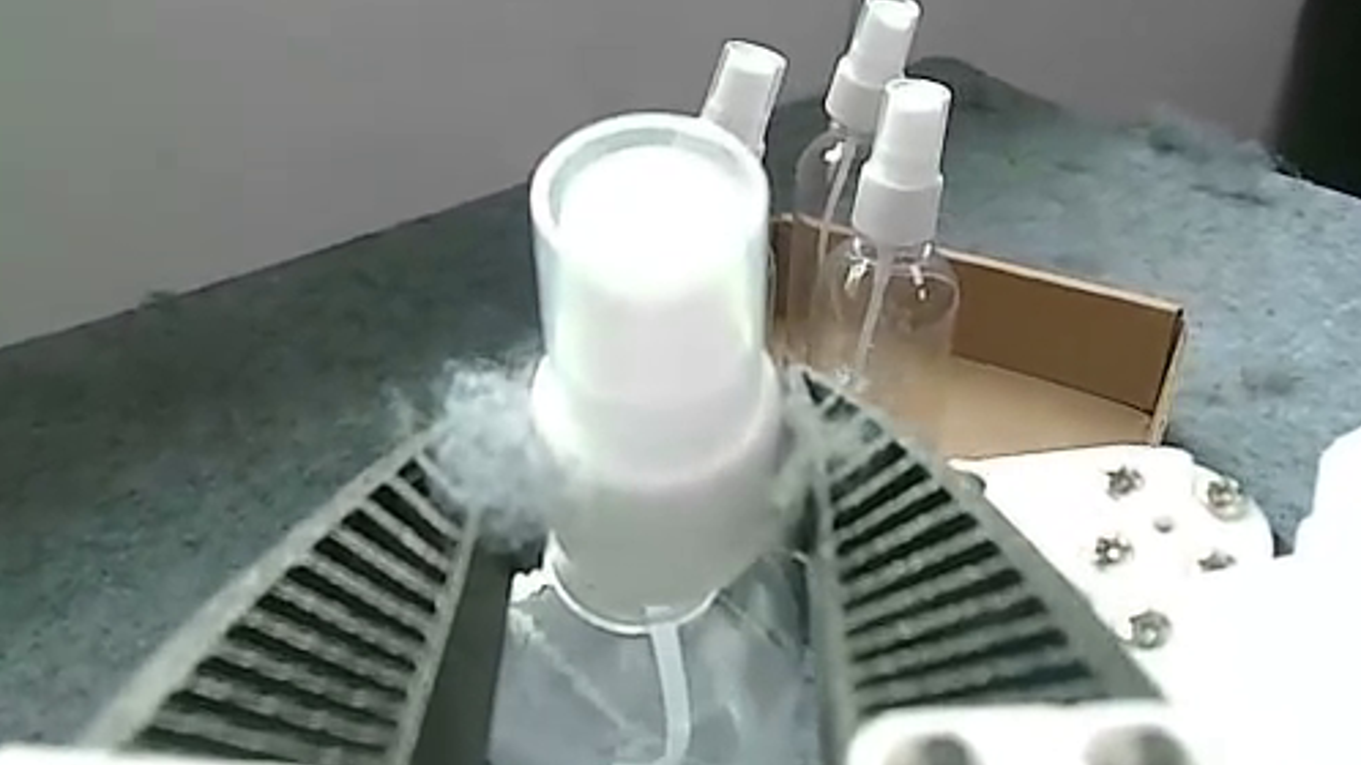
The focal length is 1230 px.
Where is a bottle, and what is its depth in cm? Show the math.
Pixel: (884, 321)
Opposite edges: (834, 250), (948, 264)
Size in the image = √((948 - 834)² + (264 - 250)²) = 115 px
Real size ≈ 3.2 cm
Distance from the camera = focal length × real size / size in the image = 1230 × 3.2 / 115 = 34.2 cm
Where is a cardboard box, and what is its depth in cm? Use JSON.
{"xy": [1064, 362], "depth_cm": 45.2}
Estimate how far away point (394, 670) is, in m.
0.09
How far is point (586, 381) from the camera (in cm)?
10.9
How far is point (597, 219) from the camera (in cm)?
10.3
